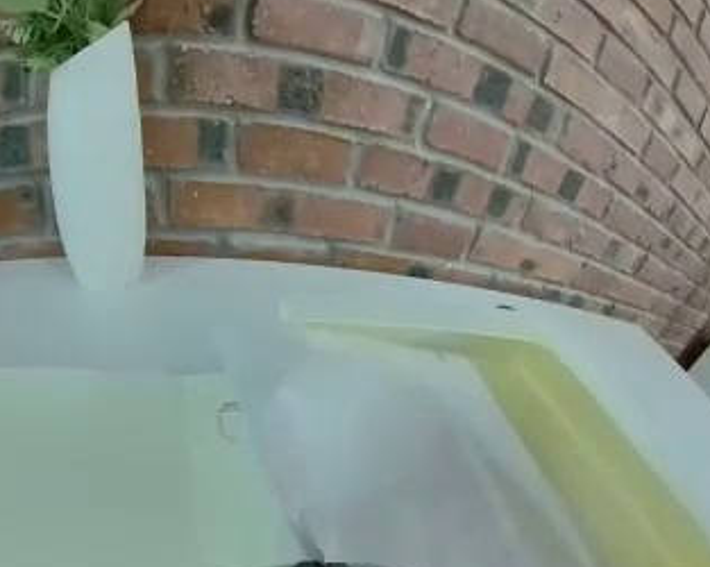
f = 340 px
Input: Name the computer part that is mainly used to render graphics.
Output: The graphics card (GPU)
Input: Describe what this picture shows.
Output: A tall white vase with green foliage stands on a white surface in front of a reddish brick wall, with a blurry whitish shape and a yellow-green strip in the foreground.
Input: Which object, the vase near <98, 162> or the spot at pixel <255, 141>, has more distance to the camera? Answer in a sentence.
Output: I'd go with the spot at pixel <255, 141>.
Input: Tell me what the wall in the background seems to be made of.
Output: The wall seems to be made of bricks with mortar between them.
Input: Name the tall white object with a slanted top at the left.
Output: It is a vase.
